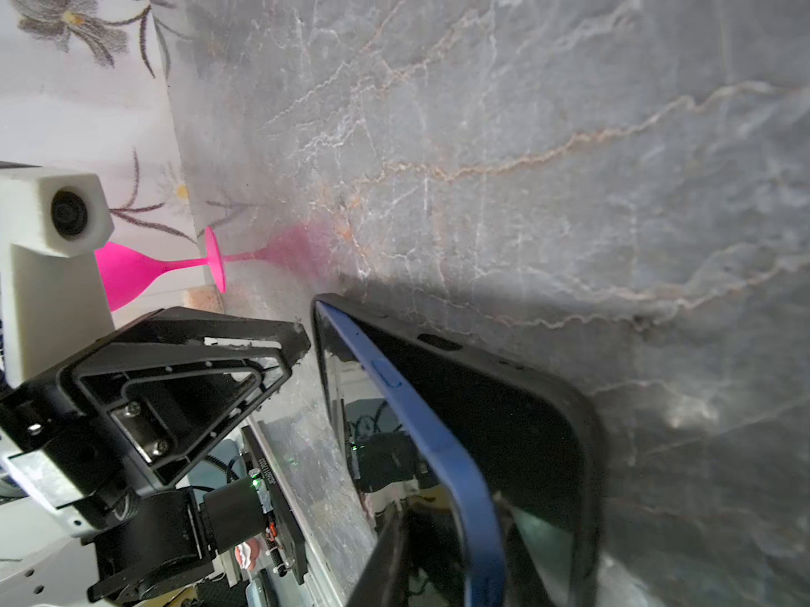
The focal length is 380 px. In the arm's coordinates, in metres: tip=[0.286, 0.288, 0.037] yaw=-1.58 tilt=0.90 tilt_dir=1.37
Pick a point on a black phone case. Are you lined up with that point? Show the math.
Black phone case: at (533, 382)
Spot straight below the gripper: (518, 481)
Offset right in the image ≈ 0.008 m
Offset up in the image ≈ 0.035 m
Image right, in the arm's axes = (cos(yaw), sin(yaw)) = (cos(-1.58), sin(-1.58)) = (-0.009, -1.000)
Image up, in the arm's axes = (-sin(yaw), cos(yaw)) = (1.000, -0.009)
Move = offset right × image right + offset up × image up = 0.008 × (-0.009, -1.000) + 0.035 × (1.000, -0.009) = (0.035, -0.008) m
New position = tip + move = (0.286, 0.288) + (0.035, -0.008) = (0.321, 0.280) m
Distance to move = √(0.035² + (-0.008)²) = 0.036 m
Lined up (within 0.02 m)? 0.036 ≥ 0.02, so no
